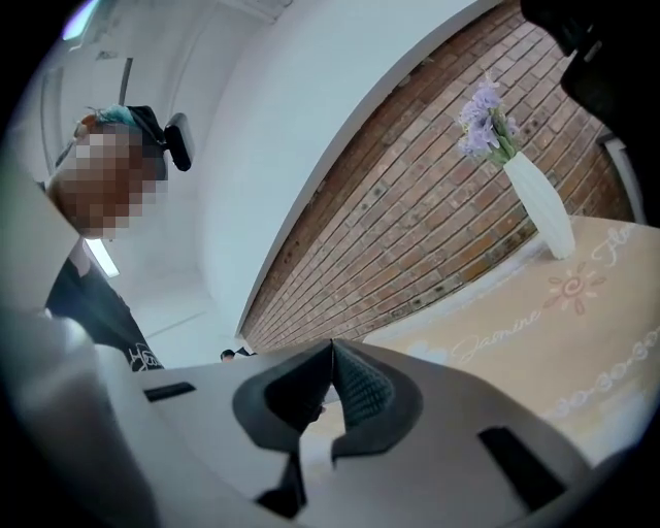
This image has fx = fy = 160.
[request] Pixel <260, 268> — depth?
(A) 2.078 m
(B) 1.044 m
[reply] (B)
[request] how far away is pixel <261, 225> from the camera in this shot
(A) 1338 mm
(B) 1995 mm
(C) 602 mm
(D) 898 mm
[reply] (D)
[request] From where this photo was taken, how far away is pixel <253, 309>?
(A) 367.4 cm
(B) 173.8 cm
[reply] (B)
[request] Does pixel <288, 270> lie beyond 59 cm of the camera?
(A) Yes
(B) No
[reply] (A)
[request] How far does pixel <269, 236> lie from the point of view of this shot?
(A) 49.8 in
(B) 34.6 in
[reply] (B)
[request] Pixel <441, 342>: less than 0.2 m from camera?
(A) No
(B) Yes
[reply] (A)
